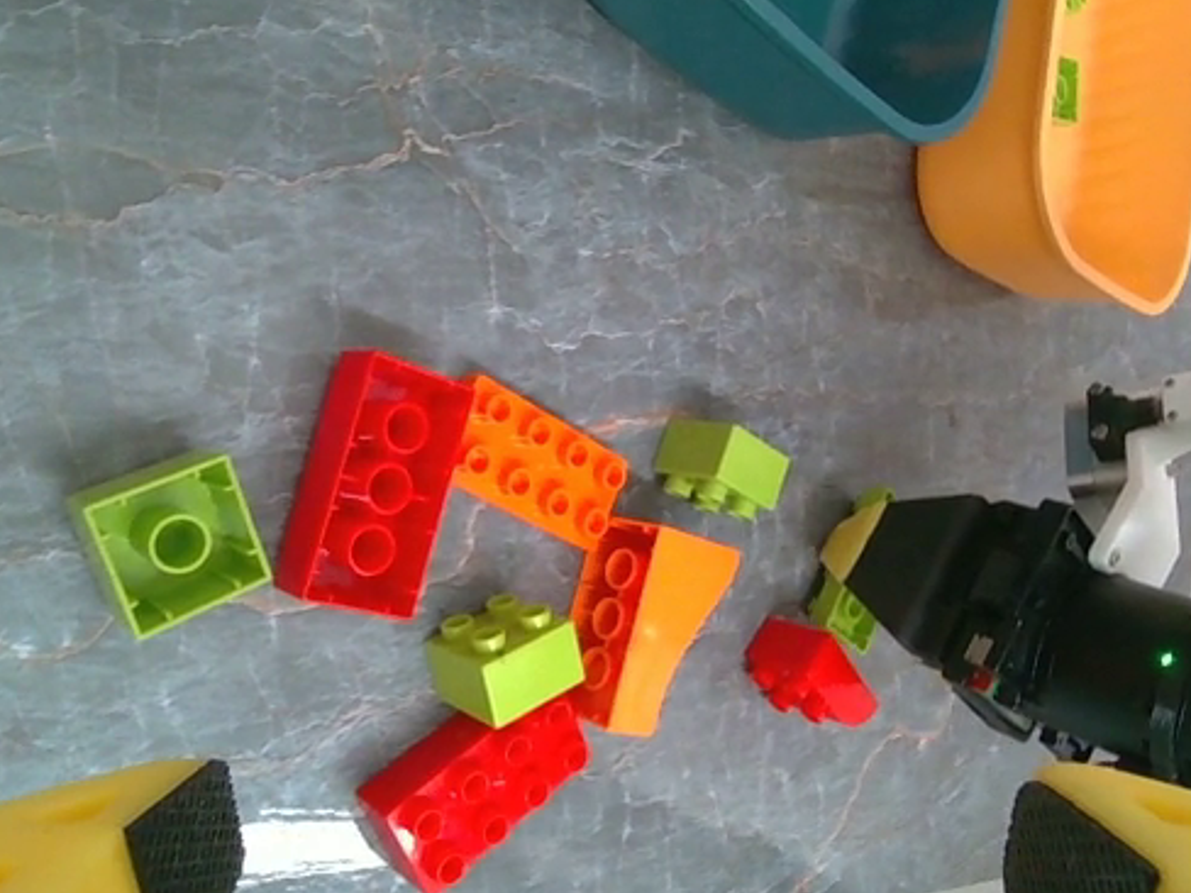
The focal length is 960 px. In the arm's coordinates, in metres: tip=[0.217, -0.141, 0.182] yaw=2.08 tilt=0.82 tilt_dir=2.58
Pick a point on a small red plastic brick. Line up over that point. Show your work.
Small red plastic brick: at (364, 520)
Spot straight below the gripper: (144, 568)
Gap right in the picture: about 0.052 m
Gap up in the picture: about 0.004 m
Picture right, in the arm's axes = (cos(yaw), sin(yaw)) = (cos(2.08), sin(2.08)) = (-0.487, 0.873)
Picture up, in the arm's axes = (-sin(yaw), cos(yaw)) = (-0.873, -0.487)
Move = gap right * picture right + gap up * picture up = 0.052 * (-0.487, 0.873) + 0.004 * (-0.873, -0.487) = (-0.029, 0.043) m
New position = tip + move = (0.217, -0.141) + (-0.029, 0.043) = (0.188, -0.098) m
Distance to move = sqrt((-0.029)^2 + 0.043^2) = 0.052 m
Lined up before the move (within 0.02 m)? 0.052 >= 0.02, so no
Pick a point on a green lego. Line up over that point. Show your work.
Green lego: at (169, 535)
Spot straight below the gripper: (144, 568)
Gap right in the picture: about 0.005 m
Gap up in the picture: about 0.007 m
Picture right, in the arm's axes = (cos(yaw), sin(yaw)) = (cos(2.08), sin(2.08)) = (-0.487, 0.873)
Picture up, in the arm's axes = (-sin(yaw), cos(yaw)) = (-0.873, -0.487)
Move = gap right * picture right + gap up * picture up = 0.005 * (-0.487, 0.873) + 0.007 * (-0.873, -0.487) = (-0.009, 0.001) m
New position = tip + move = (0.217, -0.141) + (-0.009, 0.001) = (0.208, -0.140) m
Distance to move = sqrt((-0.009)^2 + 0.001^2) = 0.009 m
Lined up before the move (within 0.02 m)? 0.009 < 0.02, so yes
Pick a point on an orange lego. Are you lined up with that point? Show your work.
Orange lego: at (528, 462)
Spot straight below the gripper: (144, 568)
Gap right in the picture: about 0.110 m
Gap up in the picture: about 0.014 m
Picture right, in the arm's axes = (cos(yaw), sin(yaw)) = (cos(2.08), sin(2.08)) = (-0.487, 0.873)
Picture up, in the arm's axes = (-sin(yaw), cos(yaw)) = (-0.873, -0.487)
Move = gap right * picture right + gap up * picture up = 0.110 * (-0.487, 0.873) + 0.014 * (-0.873, -0.487) = (-0.066, 0.089) m
New position = tip + move = (0.217, -0.141) + (-0.066, 0.089) = (0.151, -0.052) m
Distance to move = sqrt((-0.066)^2 + 0.089^2) = 0.111 m
Lined up (within 0.02 m)? 0.111 >= 0.02, so no
